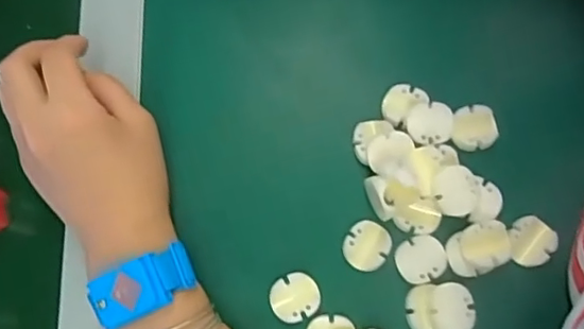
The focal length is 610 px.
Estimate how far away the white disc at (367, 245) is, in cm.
34.8
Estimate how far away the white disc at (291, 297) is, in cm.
34.1
